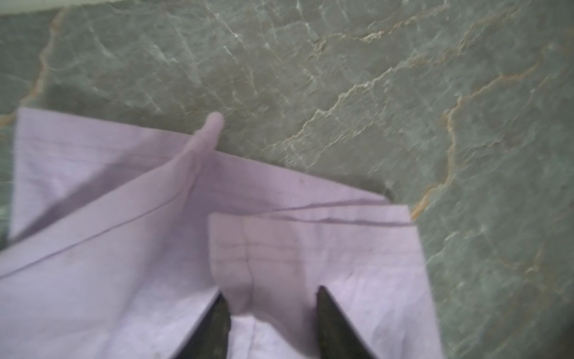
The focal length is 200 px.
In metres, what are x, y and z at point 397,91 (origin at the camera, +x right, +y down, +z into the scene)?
(0.082, -0.055, 0.134)

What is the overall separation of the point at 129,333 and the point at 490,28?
29.4 cm

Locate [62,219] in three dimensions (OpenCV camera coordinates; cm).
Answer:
(-9.7, 1.7, 9.1)

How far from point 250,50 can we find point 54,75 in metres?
0.10

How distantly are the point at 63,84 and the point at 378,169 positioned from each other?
0.588 ft

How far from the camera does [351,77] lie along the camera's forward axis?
0.13 meters

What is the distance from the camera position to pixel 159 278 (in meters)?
0.10

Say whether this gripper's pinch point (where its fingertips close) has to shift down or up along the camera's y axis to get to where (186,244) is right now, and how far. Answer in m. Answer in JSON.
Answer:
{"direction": "up", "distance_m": 0.020}

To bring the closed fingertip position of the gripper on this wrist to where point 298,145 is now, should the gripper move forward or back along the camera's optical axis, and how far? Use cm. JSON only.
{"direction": "forward", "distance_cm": 2.6}

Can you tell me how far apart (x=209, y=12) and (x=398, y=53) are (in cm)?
12.3

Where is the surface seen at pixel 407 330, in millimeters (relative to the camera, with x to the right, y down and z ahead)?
(73, 76, 109)

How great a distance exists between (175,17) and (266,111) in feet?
0.23

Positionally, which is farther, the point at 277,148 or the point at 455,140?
the point at 455,140

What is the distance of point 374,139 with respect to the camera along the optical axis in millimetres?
129

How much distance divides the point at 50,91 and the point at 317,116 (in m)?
0.14

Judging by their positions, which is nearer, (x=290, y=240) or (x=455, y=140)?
(x=290, y=240)

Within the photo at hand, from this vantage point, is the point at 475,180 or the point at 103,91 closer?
the point at 103,91

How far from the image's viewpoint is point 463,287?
13.6 cm

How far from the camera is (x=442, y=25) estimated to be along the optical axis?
0.466 feet

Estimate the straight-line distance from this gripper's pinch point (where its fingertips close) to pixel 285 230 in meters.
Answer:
0.03

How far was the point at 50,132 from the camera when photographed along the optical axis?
0.09m

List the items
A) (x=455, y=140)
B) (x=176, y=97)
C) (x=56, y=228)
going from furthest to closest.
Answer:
(x=455, y=140), (x=176, y=97), (x=56, y=228)

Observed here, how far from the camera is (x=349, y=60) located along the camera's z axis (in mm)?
129

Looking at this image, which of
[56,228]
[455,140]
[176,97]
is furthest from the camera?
[455,140]

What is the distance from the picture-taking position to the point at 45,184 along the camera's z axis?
9.1 centimetres

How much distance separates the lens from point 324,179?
118mm

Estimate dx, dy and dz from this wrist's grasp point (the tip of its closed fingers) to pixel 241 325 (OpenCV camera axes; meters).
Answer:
(-0.016, 0.019, 0.007)
